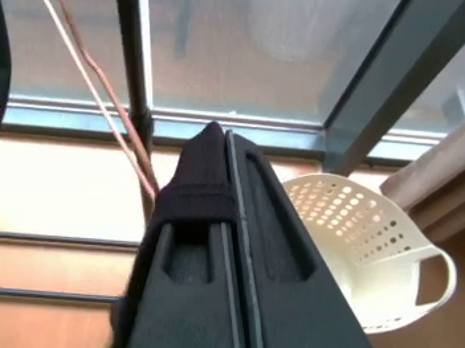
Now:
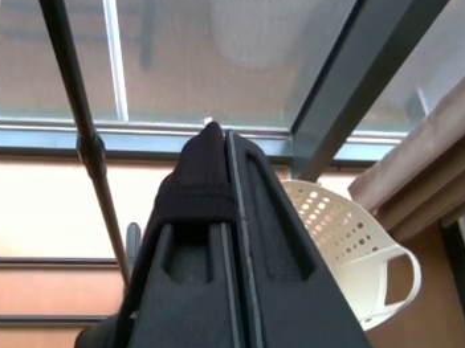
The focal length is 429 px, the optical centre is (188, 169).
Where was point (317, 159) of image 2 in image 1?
[350, 155]
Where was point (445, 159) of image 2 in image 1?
out of view
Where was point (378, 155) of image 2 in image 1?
[414, 155]
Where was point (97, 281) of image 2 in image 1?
[121, 263]
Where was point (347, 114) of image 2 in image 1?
[385, 112]
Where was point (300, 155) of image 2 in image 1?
[332, 150]
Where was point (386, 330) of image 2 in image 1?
[415, 330]
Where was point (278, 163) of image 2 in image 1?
[309, 157]
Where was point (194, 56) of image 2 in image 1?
[231, 45]
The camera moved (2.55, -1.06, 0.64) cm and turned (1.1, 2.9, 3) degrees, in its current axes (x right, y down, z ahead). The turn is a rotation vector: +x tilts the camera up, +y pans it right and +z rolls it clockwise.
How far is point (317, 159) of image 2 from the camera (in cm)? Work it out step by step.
Same point in image 1: (350, 155)
Lens distortion: small
With the camera's turn undone = (350, 155) rotated by (-1.1, -2.9, -3) degrees = (325, 156)
Shift in x = 325 - 317 = 8 px, too small to triangulate
Estimated depth ~ 124.8 cm
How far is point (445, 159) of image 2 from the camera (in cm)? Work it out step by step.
Same point in image 1: out of view, so can't triangulate
Estimated depth ~ 95.1 cm
